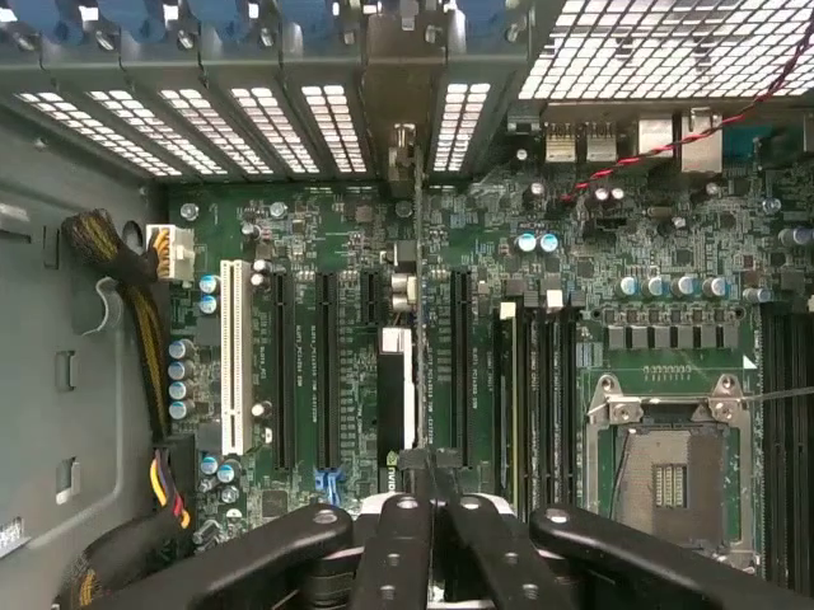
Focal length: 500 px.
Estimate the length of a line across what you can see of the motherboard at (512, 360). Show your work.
Actual size ~ 27.3 cm
Endpoints: (171, 352), (766, 366)
Apparent size = sqrt((766 - 171)**2 + (366 - 352)**2) = 595 px
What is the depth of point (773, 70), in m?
0.17
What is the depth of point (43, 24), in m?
0.12
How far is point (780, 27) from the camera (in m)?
0.15
